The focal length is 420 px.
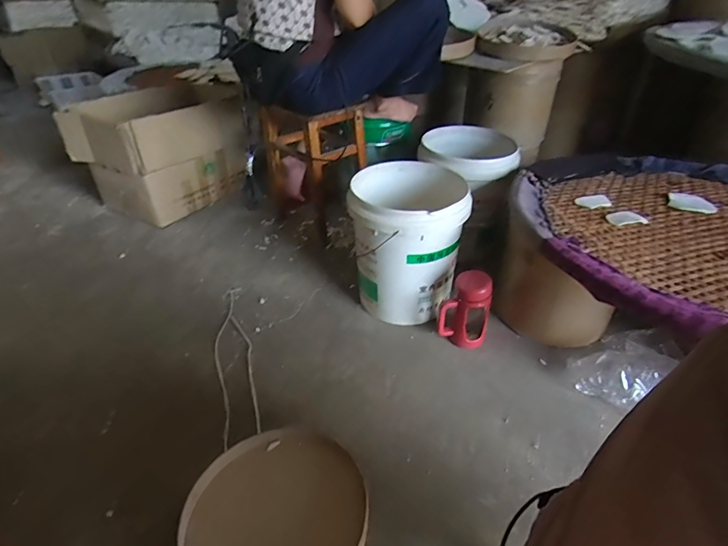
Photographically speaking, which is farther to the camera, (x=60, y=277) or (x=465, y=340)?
(x=60, y=277)

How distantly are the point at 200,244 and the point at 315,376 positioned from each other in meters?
0.766

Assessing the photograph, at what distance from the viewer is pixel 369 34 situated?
111.3cm

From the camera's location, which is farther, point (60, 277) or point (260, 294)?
point (60, 277)

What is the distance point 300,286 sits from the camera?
1268mm

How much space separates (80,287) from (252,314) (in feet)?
1.842

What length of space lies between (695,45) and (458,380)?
41.42 inches

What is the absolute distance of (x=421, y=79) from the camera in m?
1.245

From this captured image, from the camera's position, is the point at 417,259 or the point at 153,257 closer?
the point at 417,259

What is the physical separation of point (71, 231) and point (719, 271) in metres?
1.860

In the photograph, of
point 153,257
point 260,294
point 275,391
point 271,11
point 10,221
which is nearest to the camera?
point 275,391

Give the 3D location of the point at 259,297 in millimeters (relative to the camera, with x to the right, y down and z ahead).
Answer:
(-299, 70, 1237)

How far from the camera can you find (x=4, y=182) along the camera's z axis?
6.055 ft

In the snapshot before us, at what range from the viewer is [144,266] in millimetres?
1340

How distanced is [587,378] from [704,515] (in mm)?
918

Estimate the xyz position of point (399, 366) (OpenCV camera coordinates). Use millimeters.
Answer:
(86, 221, 999)

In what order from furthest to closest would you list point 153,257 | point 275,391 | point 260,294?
point 153,257 → point 260,294 → point 275,391

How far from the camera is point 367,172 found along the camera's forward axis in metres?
1.097

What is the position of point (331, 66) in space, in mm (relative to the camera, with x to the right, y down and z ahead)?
(-86, -553, 1144)

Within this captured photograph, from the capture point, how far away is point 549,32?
1.323 metres

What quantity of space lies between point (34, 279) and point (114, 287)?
30.8cm

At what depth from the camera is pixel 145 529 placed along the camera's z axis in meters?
0.819

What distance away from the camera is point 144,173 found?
1.463 meters
